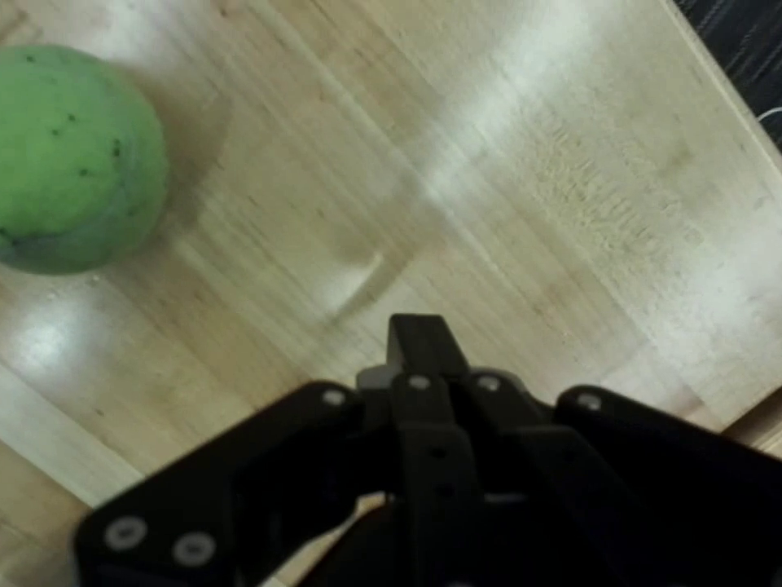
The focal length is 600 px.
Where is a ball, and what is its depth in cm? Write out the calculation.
Pixel: (48, 160)
Endpoints: (36, 272), (57, 45)
Size in pixels = sqrt((57 - 36)^2 + (272 - 45)^2) = 228 px
Physical size ≈ 6.2 cm
Depth = focal length * physical size / size in pixels = 600 * 6.2 / 228 = 16.3 cm
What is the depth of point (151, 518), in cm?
8.6
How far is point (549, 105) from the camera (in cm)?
21.0
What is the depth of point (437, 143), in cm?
21.2
